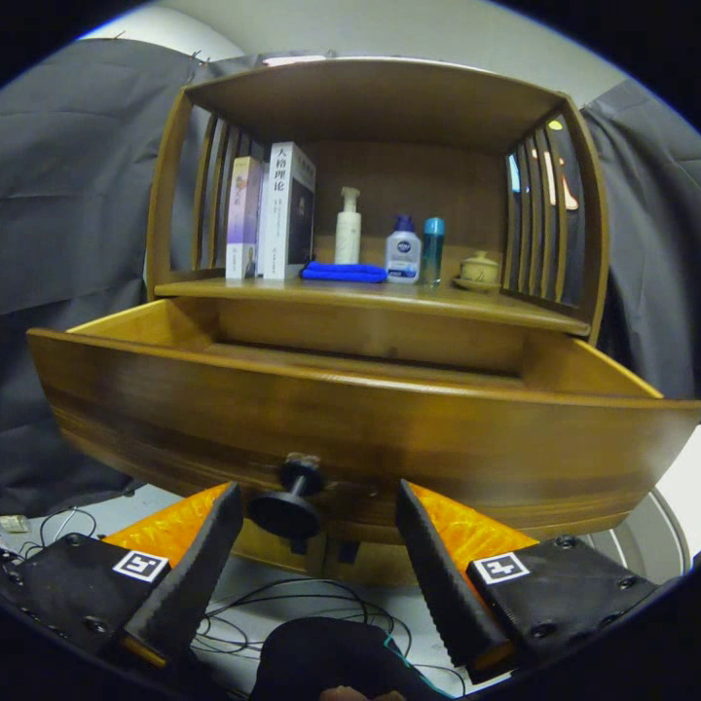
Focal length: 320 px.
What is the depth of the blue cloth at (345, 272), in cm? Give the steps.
Physical size ≈ 12.6 cm
Opposite edges: (303, 270), (387, 274)
Apparent size = √((387 − 303)² + (274 − 270)²) = 84 px
Distance from the camera = focal length × physical size / apparent size = 320 × 12.6 / 84 = 48.0 cm
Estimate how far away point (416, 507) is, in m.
0.11
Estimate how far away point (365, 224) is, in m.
0.57
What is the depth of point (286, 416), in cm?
13.9
